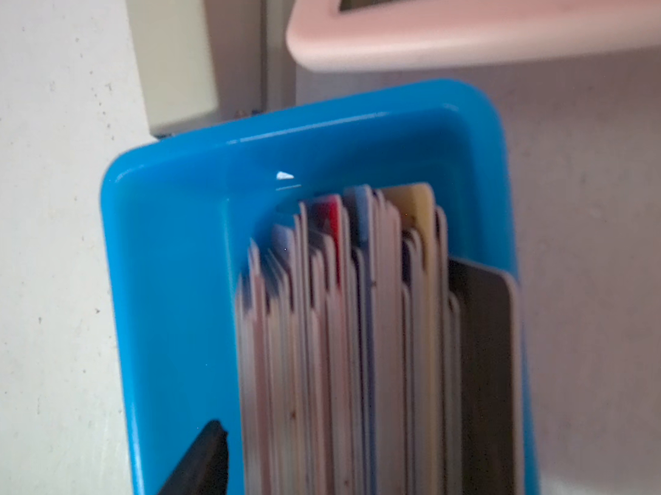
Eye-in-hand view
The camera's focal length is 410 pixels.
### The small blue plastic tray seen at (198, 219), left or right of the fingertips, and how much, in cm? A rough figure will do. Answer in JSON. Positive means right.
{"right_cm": -3}

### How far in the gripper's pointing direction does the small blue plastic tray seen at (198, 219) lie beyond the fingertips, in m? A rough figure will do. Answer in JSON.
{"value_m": 0.04}

